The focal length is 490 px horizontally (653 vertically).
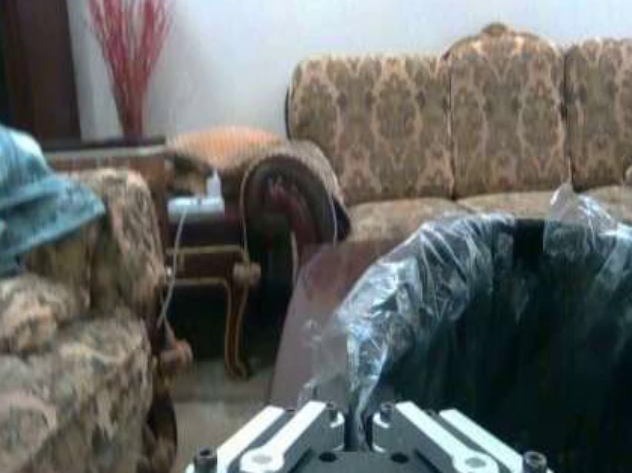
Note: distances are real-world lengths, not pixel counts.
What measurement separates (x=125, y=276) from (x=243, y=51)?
1549 millimetres

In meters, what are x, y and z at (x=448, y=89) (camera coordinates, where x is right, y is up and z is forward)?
(0.599, 0.499, 2.181)

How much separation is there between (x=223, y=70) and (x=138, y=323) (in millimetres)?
1610

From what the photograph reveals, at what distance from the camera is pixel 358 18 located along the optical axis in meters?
2.422

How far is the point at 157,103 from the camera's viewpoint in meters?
2.503

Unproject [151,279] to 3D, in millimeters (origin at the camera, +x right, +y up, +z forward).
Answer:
(-370, -71, 1116)

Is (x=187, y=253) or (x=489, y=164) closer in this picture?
(x=187, y=253)

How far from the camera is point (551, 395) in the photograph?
0.785ft

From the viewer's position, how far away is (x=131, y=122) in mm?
2350

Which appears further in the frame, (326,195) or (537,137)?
(537,137)

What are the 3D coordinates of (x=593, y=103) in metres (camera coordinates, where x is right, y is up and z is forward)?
(1.223, 0.442, 2.110)

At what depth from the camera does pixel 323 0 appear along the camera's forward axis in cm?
241.8

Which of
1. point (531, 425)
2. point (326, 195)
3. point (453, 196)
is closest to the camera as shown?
point (531, 425)

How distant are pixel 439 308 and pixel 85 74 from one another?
2682mm

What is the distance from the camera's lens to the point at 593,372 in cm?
23.3

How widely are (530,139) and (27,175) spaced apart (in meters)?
1.903

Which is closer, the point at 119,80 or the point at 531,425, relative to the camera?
the point at 531,425

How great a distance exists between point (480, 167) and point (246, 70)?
47.00 inches

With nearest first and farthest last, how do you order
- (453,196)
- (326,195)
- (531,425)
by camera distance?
1. (531,425)
2. (326,195)
3. (453,196)

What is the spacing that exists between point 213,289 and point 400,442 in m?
1.704

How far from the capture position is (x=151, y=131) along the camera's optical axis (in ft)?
8.271

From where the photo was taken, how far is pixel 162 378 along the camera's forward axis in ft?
4.103

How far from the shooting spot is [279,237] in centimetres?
169.6
